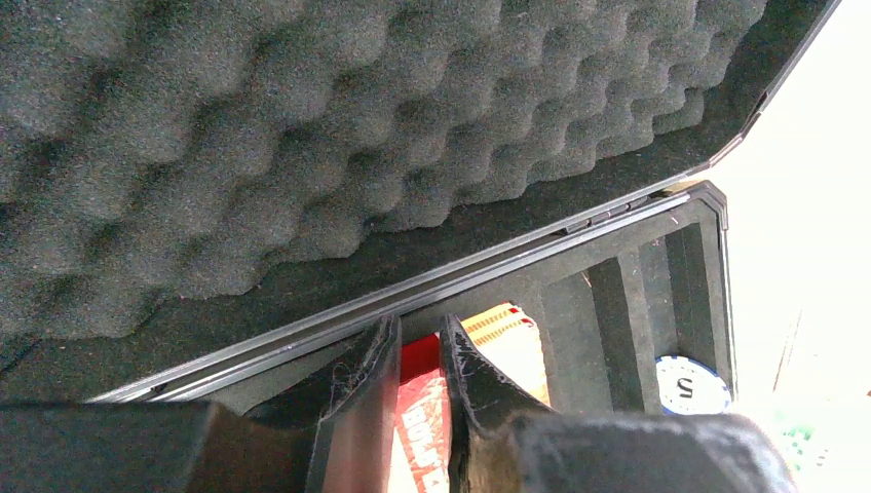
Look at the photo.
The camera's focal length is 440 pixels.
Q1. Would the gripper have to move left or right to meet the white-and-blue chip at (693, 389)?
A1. right

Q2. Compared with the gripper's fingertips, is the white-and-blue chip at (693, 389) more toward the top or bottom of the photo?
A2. bottom

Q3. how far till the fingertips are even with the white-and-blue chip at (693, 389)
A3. 14 millimeters

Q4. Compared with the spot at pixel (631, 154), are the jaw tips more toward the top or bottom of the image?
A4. bottom

